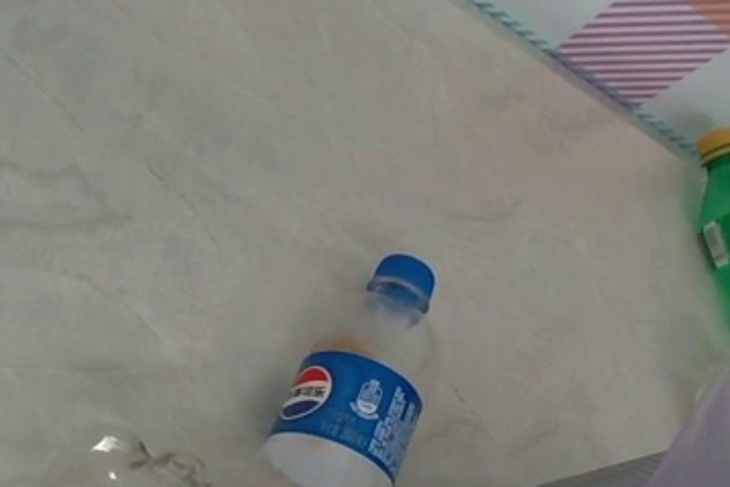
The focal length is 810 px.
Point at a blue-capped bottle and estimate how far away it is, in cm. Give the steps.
Pixel: (346, 422)
Edges: (286, 399), (409, 438)
Apparent size = √((409 − 286)² + (438 − 399)²) = 129 px
Real size ≈ 5.4 cm
Depth = focal length × real size / apparent size = 810 × 5.4 / 129 = 33.9 cm
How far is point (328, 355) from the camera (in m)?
0.341
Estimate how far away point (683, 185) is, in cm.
60.6
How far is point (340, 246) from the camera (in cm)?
41.2
